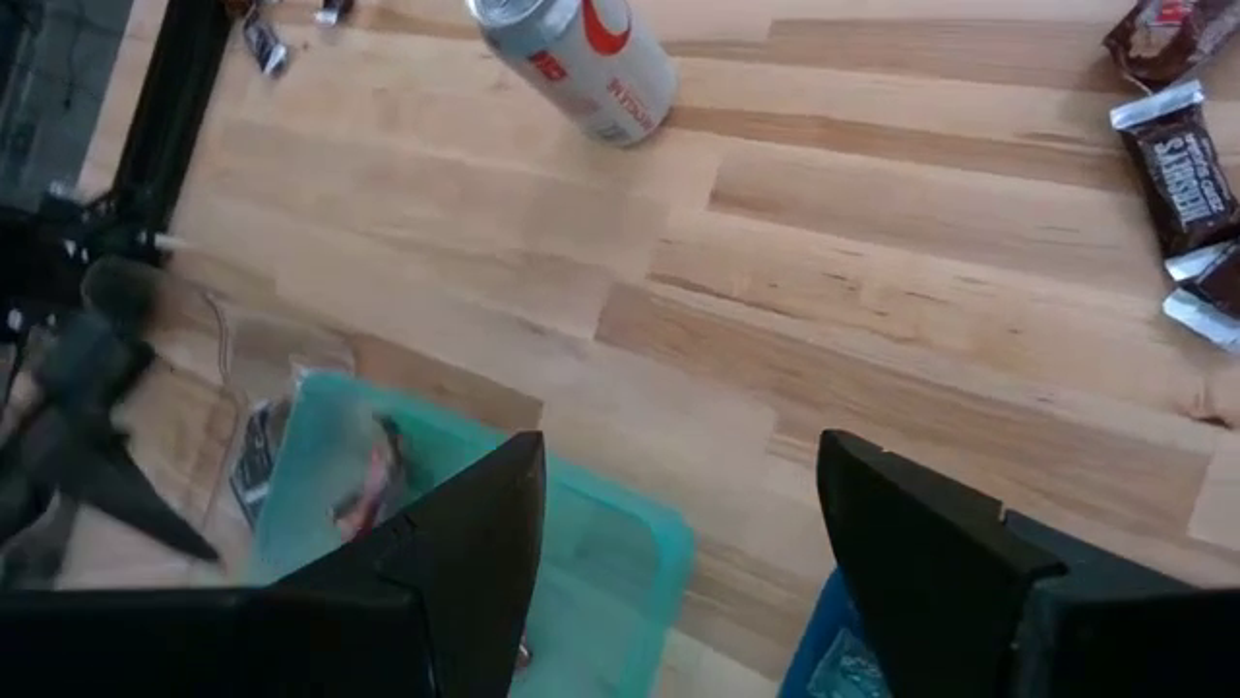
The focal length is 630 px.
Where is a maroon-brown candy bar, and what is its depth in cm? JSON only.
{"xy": [1159, 123], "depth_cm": 26.1}
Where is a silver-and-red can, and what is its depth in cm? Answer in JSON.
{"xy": [574, 45], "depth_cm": 28.6}
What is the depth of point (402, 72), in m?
0.475
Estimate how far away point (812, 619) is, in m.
0.294
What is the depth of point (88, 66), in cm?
244.3
